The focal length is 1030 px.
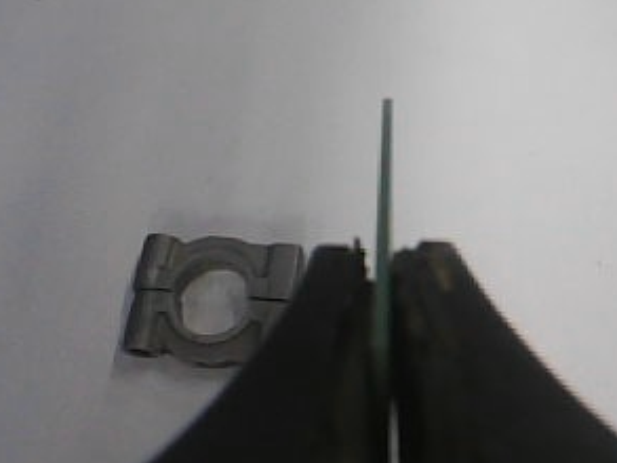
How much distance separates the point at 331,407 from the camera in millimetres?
82

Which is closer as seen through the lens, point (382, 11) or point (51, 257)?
point (51, 257)

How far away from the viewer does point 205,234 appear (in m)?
0.360

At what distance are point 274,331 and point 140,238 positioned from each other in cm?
27.1

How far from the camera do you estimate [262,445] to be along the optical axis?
7.6 centimetres

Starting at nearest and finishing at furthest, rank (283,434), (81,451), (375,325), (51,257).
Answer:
(283,434), (375,325), (81,451), (51,257)

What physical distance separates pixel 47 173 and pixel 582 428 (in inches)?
12.54

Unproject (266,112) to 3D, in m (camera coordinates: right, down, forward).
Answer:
(-0.015, -0.043, 0.376)

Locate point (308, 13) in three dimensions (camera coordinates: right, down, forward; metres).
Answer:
(0.000, -0.083, 0.391)

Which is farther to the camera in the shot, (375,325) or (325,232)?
(325,232)

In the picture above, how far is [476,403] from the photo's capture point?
0.267 ft

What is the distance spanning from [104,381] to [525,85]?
176 mm

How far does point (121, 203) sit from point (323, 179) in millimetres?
70

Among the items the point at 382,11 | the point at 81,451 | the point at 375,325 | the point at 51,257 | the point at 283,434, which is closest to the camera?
the point at 283,434

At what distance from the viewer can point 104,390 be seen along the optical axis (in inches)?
13.47

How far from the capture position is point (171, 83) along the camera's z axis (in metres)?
0.384

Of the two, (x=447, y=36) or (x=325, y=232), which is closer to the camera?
(x=325, y=232)

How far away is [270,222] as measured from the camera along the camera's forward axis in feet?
1.180

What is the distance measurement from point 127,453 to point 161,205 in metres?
0.082

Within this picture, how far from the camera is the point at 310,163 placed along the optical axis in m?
0.367

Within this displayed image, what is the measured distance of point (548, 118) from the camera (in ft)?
1.195

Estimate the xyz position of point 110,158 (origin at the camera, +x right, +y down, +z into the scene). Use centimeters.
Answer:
(-7.0, -2.6, 37.4)

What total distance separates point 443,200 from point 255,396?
27.8 centimetres
